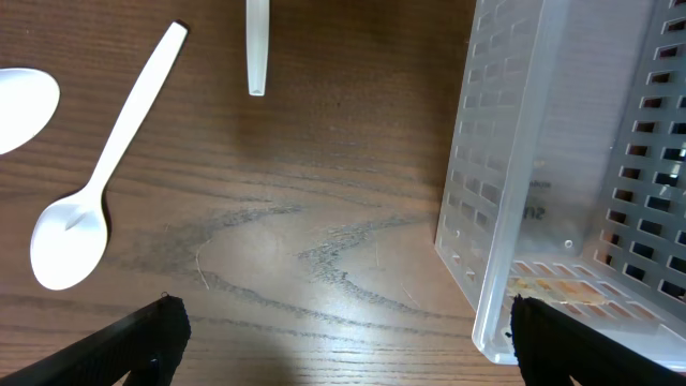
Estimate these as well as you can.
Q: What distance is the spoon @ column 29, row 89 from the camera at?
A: Its depth is about 17.6 cm.
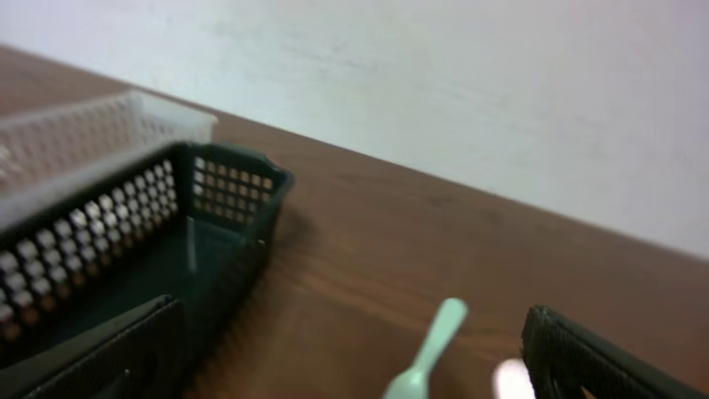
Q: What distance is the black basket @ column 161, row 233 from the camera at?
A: Its depth is about 34.8 cm.
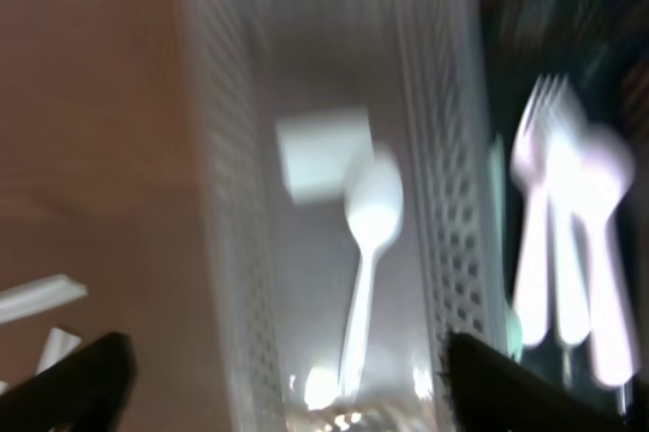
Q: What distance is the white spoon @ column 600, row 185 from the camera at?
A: Its depth is about 24.6 cm.
